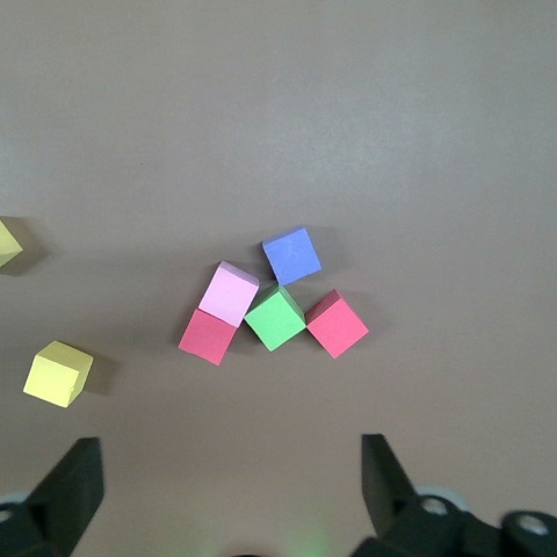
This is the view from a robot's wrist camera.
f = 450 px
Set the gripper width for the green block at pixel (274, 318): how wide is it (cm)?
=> About 6.6 centimeters.
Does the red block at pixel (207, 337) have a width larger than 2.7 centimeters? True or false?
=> True.
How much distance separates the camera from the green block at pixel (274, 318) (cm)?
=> About 58.9 centimeters.
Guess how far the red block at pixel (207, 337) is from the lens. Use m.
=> About 0.598 meters.
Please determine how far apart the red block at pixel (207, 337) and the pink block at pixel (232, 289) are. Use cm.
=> About 7.4 centimeters.
